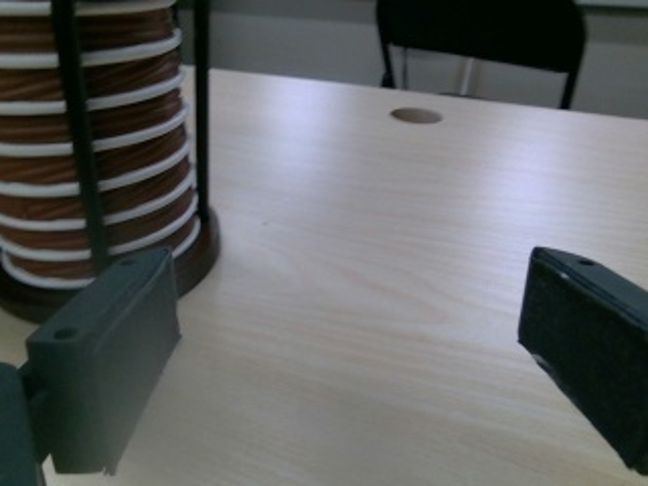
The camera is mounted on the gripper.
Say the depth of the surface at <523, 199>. The surface at <523, 199> is at a depth of 288 mm.
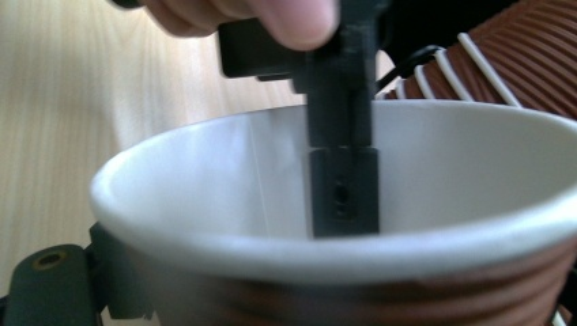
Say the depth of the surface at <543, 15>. The surface at <543, 15> is at a depth of 137 mm.
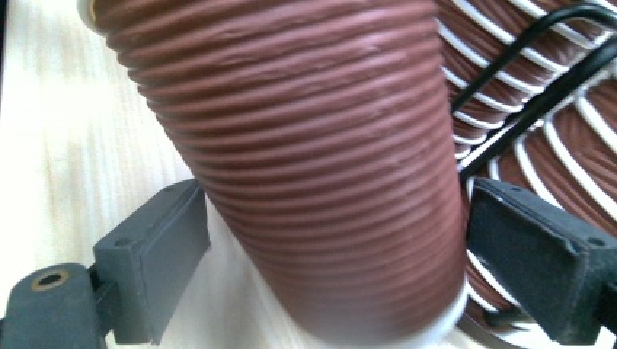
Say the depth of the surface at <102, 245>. The surface at <102, 245> is at a depth of 62 mm.
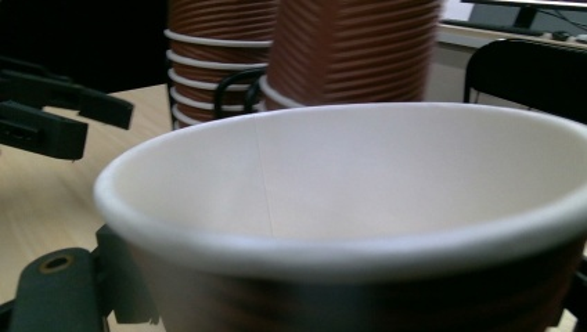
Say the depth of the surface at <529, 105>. The surface at <529, 105> is at a depth of 861 mm.
